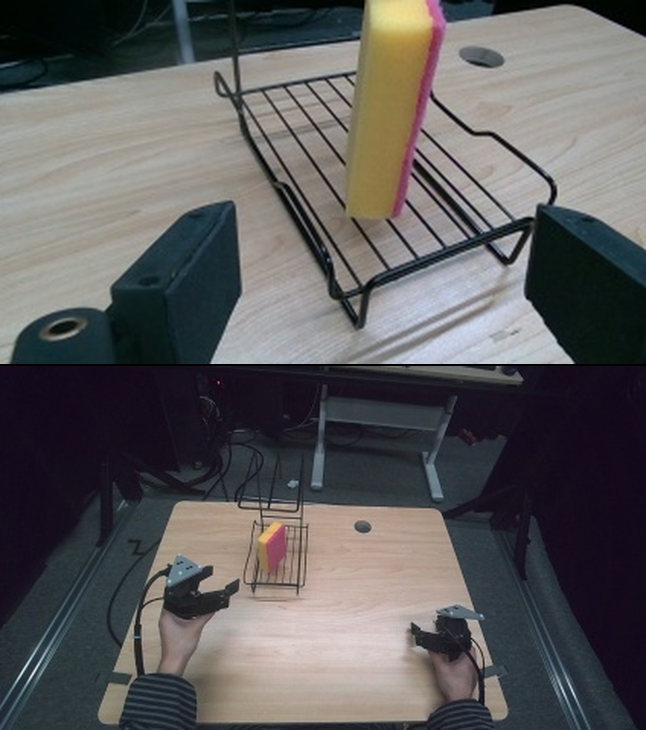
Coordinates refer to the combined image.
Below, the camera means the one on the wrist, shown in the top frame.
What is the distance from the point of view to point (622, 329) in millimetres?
69

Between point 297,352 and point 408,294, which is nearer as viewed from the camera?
point 297,352

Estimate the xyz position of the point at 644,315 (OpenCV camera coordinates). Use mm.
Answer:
(49, 20, 65)

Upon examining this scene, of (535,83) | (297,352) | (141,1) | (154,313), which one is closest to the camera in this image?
(154,313)

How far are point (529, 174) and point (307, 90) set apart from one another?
0.20m

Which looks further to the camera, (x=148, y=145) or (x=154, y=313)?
(x=148, y=145)

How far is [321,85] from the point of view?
41.8cm

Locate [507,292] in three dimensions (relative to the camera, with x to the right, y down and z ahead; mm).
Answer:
(110, 66, 258)

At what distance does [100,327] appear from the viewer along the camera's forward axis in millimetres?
63

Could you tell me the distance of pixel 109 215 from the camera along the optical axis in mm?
286

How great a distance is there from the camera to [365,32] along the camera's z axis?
0.20 m

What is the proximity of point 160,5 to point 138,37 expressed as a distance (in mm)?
181

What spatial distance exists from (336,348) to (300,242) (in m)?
0.07

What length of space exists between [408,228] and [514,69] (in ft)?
0.91

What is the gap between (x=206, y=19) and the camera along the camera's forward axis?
201.2 centimetres

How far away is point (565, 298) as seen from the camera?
8.4 cm

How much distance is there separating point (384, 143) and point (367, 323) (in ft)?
0.32

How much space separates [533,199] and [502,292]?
9.4 centimetres

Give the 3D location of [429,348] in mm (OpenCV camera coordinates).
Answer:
(56, 88, 229)

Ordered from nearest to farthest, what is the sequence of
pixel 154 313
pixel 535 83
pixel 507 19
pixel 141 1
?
pixel 154 313
pixel 535 83
pixel 507 19
pixel 141 1

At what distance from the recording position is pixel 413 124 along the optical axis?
205 millimetres

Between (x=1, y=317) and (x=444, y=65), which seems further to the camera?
(x=444, y=65)

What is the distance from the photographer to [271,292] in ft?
0.82
